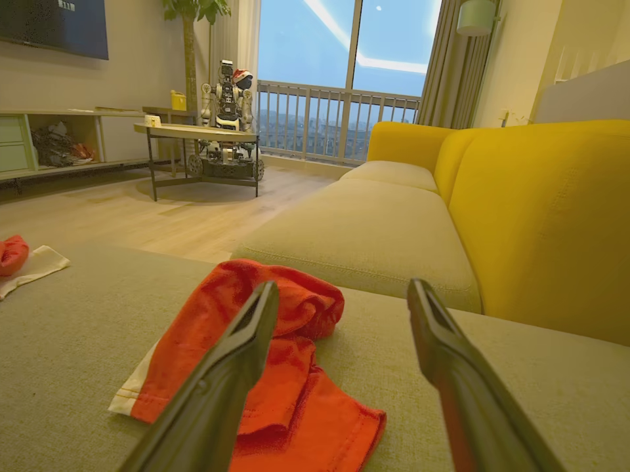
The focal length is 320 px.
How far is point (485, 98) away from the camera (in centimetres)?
284.3

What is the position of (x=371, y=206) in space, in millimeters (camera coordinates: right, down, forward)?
(188, -96, 1072)

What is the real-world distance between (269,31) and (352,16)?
1003 millimetres

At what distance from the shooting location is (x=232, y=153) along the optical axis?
10.556 feet

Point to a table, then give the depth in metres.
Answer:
(199, 130), 2.237 metres

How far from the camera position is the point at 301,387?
10.12 inches

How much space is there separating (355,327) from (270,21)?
4520mm

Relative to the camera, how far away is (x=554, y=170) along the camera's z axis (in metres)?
0.522

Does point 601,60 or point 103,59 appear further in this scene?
point 103,59

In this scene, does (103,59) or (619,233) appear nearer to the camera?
(619,233)

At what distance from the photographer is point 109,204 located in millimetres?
2102

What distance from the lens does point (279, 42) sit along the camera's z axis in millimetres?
4048

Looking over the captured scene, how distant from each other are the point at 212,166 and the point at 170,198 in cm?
80.5

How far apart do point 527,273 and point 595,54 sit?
1.571 meters

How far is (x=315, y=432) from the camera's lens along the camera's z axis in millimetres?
226

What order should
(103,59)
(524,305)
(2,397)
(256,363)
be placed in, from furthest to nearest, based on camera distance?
(103,59), (524,305), (2,397), (256,363)

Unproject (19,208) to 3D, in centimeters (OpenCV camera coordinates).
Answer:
(-163.9, -15.0, 187.1)

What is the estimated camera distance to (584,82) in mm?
1121
